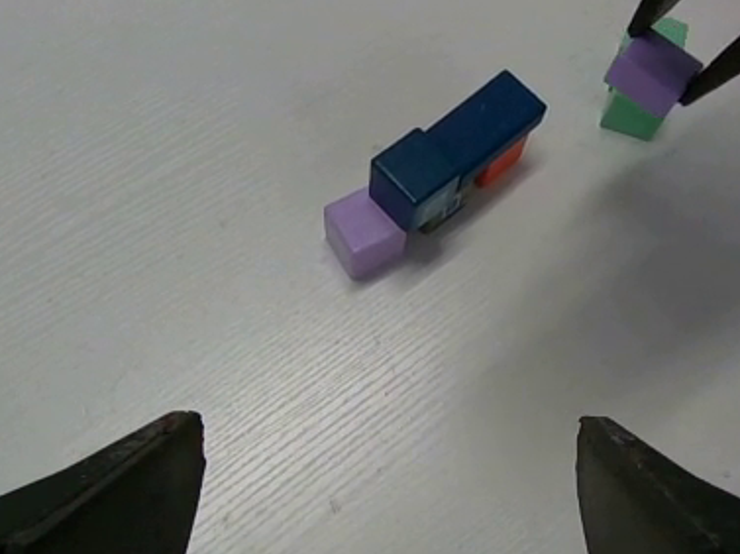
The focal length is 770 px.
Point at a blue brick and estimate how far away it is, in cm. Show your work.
Position in the image: (503, 110)
Edge pixels: (468, 99), (505, 145)
Size in the image = √((505 − 468)² + (145 − 99)²) = 59 px
Real size ≈ 2.8 cm
Distance = focal length × real size / size in the image = 770 × 2.8 / 59 = 36.5 cm
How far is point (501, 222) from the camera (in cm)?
40.1
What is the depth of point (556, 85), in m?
0.431
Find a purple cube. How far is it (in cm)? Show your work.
Position in the image: (364, 238)
Edge pixels: (343, 198), (384, 267)
Size in the image = √((384 − 343)² + (267 − 198)²) = 80 px
Real size ≈ 3.9 cm
Distance = focal length × real size / size in the image = 770 × 3.9 / 80 = 37.5 cm
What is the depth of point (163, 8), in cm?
42.6
